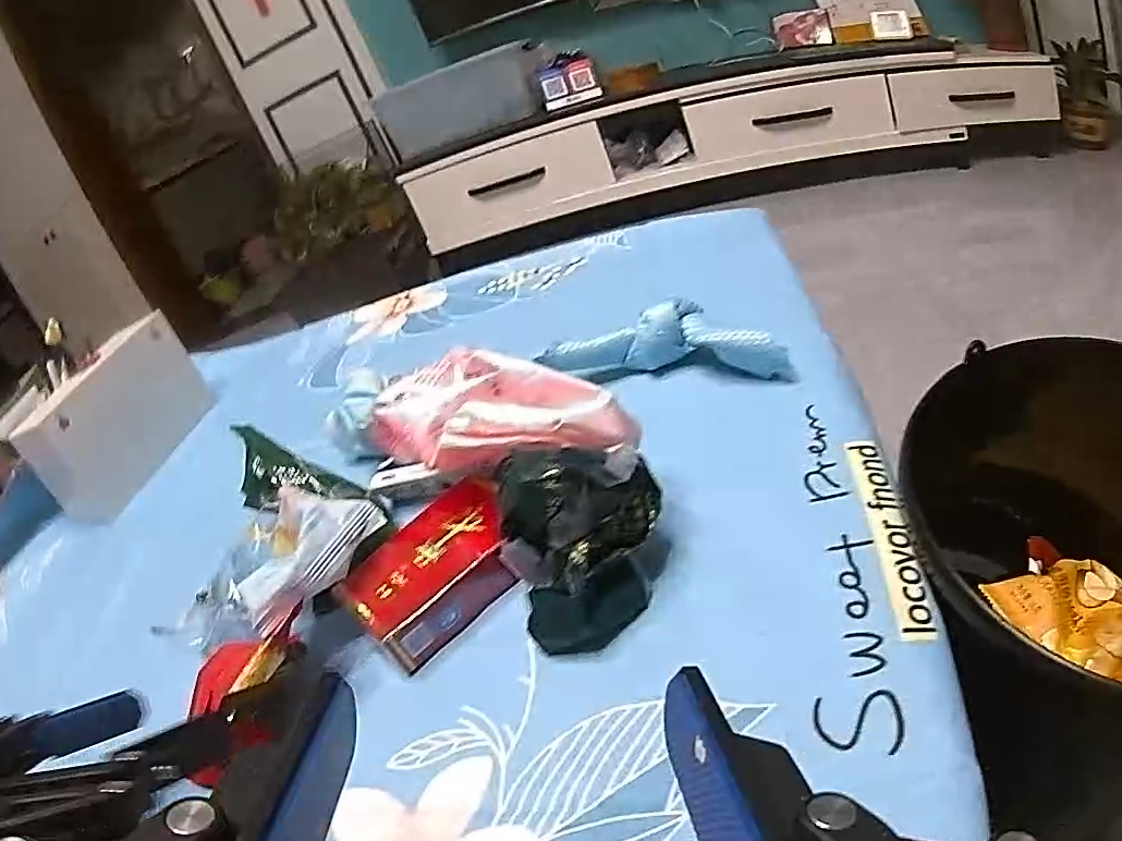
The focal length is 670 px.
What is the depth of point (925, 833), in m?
0.150
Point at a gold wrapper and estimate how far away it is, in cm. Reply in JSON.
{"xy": [1080, 611], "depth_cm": 26.1}
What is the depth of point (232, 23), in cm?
168.6
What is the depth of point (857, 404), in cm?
29.2
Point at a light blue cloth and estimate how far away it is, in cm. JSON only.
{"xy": [668, 330], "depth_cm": 35.3}
